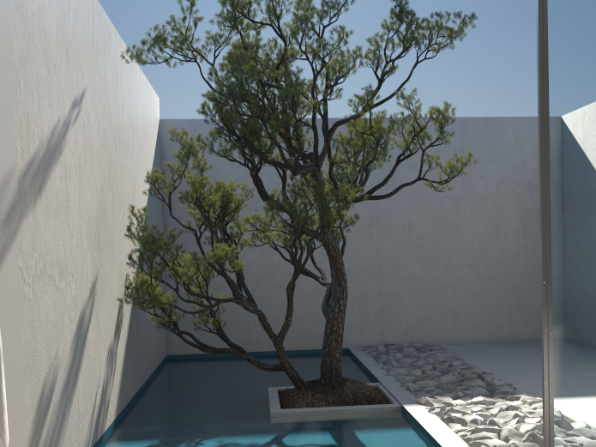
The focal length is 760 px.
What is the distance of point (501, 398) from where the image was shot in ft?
19.2

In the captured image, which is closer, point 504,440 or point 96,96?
point 504,440

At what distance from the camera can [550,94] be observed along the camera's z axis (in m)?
3.25

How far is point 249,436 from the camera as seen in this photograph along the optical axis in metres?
5.09

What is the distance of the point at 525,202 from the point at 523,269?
0.82 meters

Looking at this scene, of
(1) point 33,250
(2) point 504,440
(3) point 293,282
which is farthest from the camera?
(3) point 293,282

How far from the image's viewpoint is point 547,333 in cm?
320

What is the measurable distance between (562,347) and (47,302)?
8.21 feet

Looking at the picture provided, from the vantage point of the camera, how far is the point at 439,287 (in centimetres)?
912

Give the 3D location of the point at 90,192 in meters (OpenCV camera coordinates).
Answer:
(-1.35, -0.20, 5.01)

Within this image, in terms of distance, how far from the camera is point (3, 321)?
3.19 m

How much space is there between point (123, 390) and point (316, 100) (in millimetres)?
2698

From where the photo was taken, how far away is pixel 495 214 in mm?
9189

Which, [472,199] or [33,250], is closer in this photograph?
[33,250]

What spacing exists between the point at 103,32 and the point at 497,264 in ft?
18.1

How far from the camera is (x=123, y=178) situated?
6.34 metres

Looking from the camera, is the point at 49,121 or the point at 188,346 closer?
the point at 49,121

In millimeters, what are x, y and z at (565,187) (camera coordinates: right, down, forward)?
(1154, -155, 3238)

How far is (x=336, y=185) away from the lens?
577 centimetres

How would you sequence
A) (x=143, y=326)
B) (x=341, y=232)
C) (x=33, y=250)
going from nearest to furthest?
(x=33, y=250) < (x=341, y=232) < (x=143, y=326)

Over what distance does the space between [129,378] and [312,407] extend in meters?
1.58

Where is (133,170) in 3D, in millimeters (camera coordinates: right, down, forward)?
(-1460, -468, 6858)

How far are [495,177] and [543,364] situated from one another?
626 centimetres
